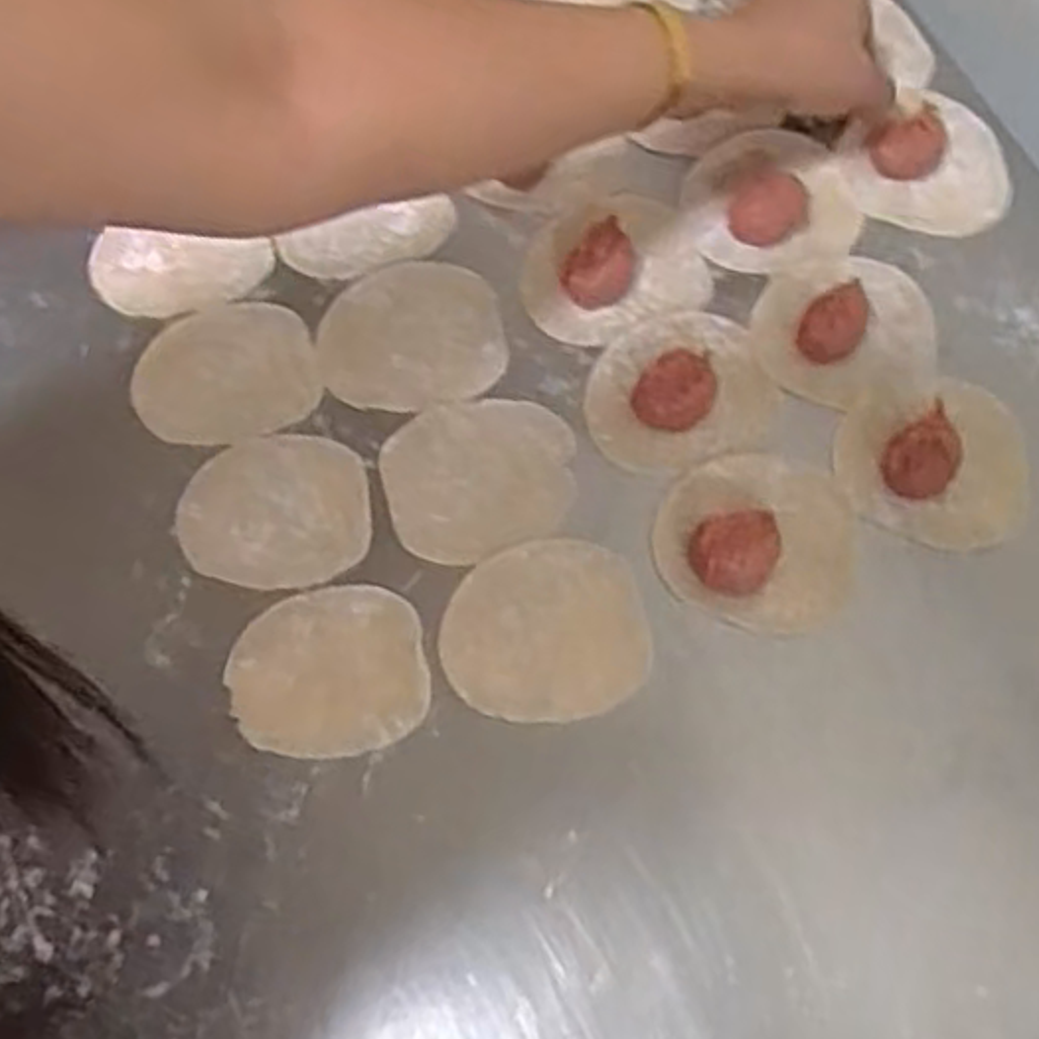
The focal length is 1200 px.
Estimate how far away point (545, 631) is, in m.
0.488
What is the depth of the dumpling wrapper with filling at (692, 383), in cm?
52.9
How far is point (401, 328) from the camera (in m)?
0.547
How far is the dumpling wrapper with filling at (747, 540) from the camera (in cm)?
50.7
